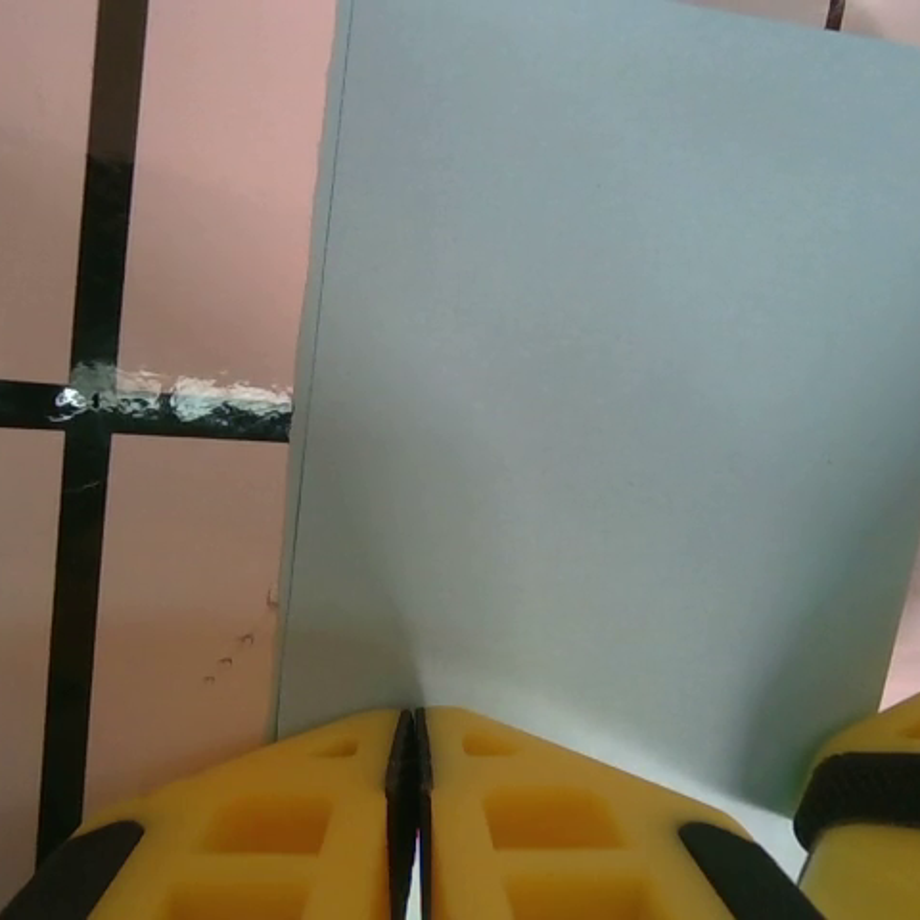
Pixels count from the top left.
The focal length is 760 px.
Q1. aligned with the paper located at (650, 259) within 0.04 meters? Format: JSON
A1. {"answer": false}

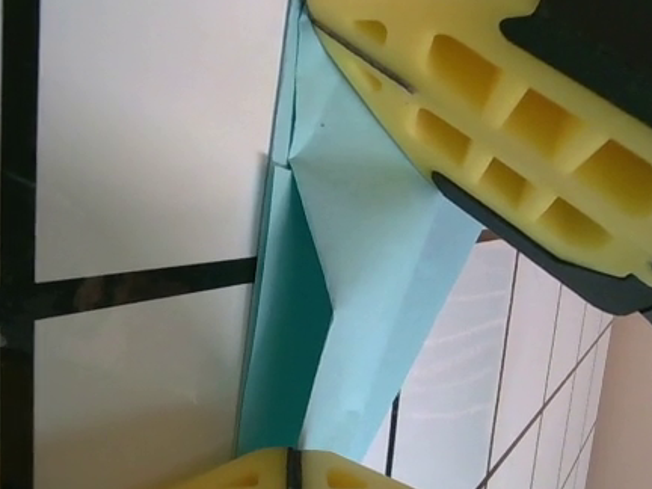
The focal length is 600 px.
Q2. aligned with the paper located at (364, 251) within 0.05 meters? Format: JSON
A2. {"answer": true}

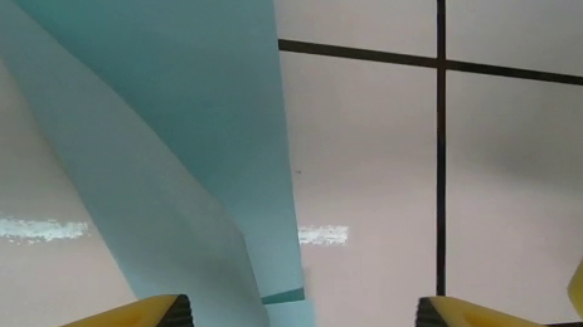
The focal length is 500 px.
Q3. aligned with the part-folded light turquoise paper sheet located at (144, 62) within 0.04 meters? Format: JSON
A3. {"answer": false}

